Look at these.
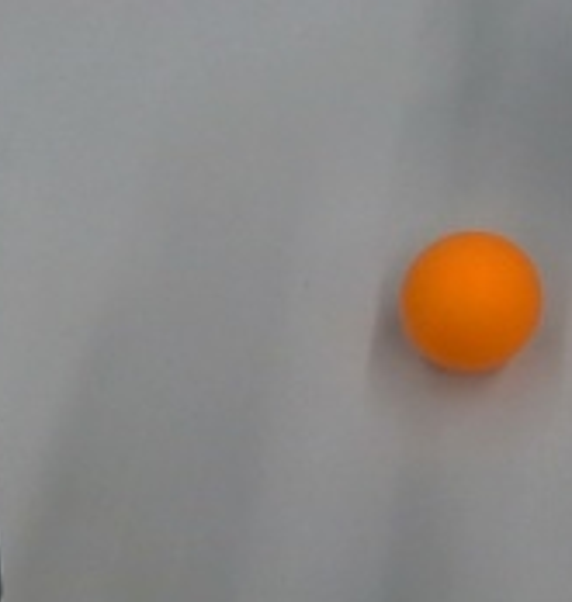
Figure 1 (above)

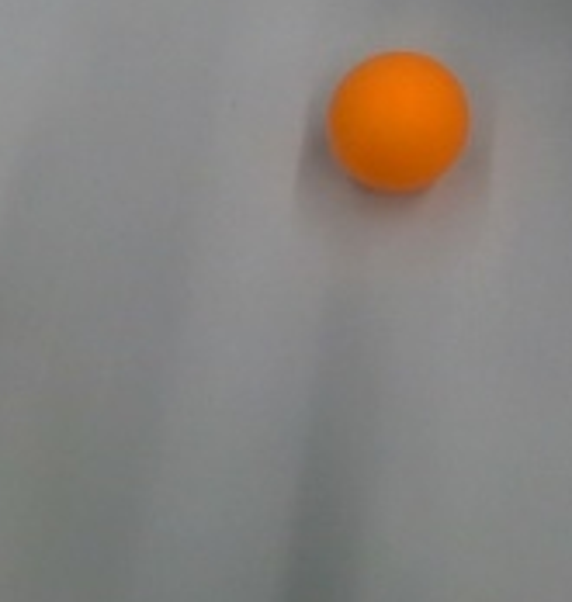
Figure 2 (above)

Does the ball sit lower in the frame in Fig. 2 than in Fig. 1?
no
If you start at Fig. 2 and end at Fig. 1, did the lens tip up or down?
up
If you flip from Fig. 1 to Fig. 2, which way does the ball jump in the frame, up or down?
up
